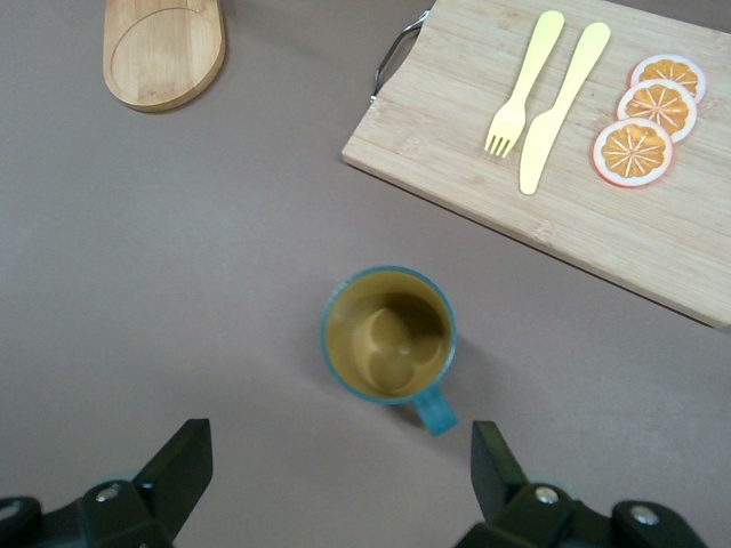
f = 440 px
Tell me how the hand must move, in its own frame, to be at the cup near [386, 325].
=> right 24 mm, up 7 mm, forward 195 mm
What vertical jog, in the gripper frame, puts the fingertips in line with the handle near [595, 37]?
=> up 253 mm
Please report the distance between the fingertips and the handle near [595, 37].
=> 406 mm
